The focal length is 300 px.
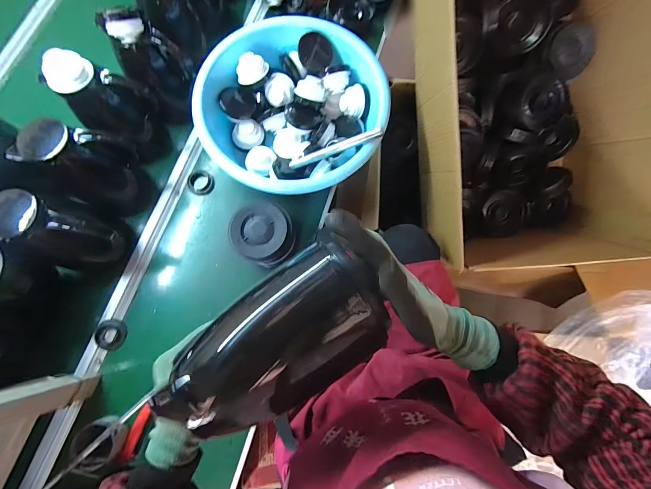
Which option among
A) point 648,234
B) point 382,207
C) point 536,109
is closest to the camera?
point 648,234

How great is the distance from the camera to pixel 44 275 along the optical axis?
58.3 centimetres

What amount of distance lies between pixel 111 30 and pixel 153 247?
0.417m

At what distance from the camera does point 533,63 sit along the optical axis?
0.712 meters

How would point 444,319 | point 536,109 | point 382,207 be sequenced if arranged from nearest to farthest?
1. point 444,319
2. point 536,109
3. point 382,207

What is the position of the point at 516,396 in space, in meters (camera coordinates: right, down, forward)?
(0.180, 0.143, 0.281)

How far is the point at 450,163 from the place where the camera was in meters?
0.570

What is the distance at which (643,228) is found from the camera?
628 mm

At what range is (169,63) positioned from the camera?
63.0cm

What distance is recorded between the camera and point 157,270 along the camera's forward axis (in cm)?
66.6

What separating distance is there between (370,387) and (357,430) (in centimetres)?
13.1

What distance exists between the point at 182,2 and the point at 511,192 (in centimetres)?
91.1

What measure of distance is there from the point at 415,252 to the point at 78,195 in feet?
2.249

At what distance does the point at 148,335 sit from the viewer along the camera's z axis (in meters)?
0.635

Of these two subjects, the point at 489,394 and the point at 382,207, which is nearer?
the point at 489,394

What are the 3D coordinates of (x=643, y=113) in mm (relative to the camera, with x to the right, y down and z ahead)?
(665, -274, 618)

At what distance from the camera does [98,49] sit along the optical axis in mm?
909

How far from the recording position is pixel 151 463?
0.956 feet

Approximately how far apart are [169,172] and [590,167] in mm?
1061

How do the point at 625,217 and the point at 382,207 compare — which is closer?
the point at 625,217

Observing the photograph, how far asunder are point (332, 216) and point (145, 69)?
23.45 inches

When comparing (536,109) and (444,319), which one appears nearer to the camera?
(444,319)

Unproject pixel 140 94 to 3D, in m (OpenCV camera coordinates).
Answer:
(-0.366, -0.298, 0.591)
